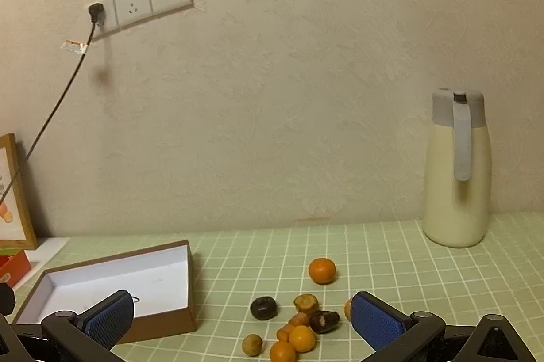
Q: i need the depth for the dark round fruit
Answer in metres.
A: 0.454 metres
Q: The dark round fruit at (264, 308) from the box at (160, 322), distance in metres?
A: 0.150 metres
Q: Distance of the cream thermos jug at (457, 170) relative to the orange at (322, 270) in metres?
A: 0.260 metres
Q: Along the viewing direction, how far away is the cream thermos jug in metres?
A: 0.415 metres
